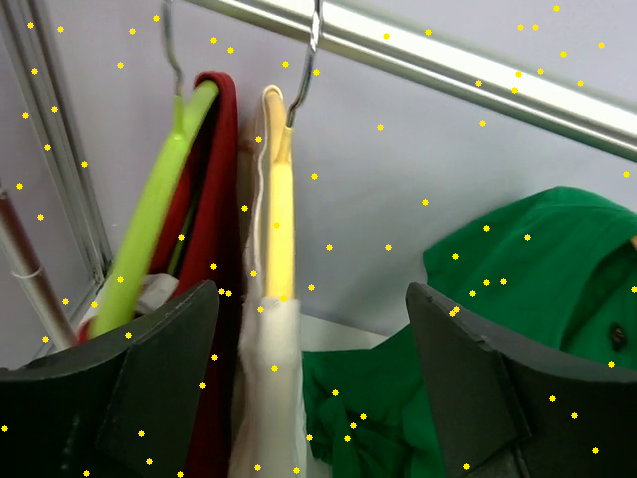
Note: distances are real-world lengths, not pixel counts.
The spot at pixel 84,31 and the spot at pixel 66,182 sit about 20.0cm from each other.
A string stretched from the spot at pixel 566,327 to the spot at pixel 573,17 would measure 24.4cm.
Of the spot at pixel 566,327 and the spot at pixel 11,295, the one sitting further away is the spot at pixel 11,295.
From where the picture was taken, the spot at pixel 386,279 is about 58.2cm away.
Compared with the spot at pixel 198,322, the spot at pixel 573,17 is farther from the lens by 18.3cm.
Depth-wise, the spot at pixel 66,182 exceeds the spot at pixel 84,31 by 12.0cm.
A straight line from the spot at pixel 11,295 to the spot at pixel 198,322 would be 48.4cm long.
